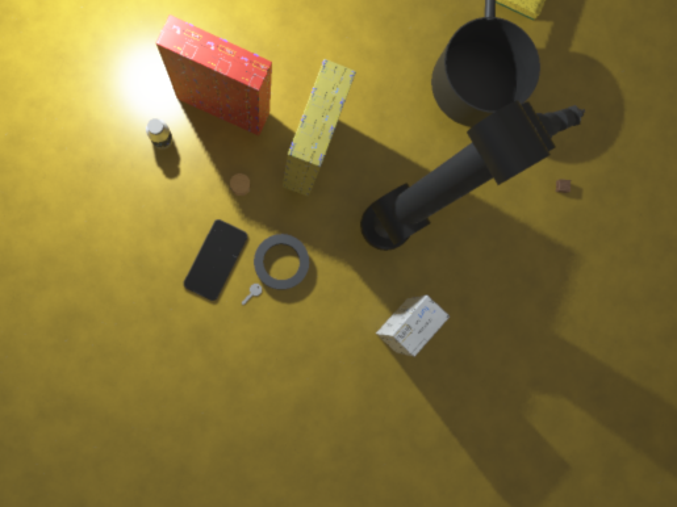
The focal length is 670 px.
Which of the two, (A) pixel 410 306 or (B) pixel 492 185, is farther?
(B) pixel 492 185

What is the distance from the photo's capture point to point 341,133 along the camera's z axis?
4.737 ft

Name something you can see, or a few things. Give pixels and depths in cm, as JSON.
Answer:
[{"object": "box", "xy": [317, 126], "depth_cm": 115.2}, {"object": "phone", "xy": [216, 259], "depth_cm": 137.8}, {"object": "bottle", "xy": [159, 133], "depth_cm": 131.1}]

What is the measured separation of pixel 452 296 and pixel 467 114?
381mm

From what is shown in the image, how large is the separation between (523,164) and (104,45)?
3.079 ft

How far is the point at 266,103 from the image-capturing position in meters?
1.304

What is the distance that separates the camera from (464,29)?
1407mm

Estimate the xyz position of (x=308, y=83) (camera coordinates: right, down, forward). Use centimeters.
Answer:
(-6.5, -36.4, 144.6)

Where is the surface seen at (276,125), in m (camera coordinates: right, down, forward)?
(-0.131, -0.272, 1.429)

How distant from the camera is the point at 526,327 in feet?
4.757

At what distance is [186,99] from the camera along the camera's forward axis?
1.383 meters

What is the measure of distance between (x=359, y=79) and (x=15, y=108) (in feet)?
2.355

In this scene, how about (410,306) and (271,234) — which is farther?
(271,234)

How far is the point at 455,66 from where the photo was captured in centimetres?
148.5

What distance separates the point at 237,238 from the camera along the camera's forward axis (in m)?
1.388

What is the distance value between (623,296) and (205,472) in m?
0.968

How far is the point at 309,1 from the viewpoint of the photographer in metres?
1.464
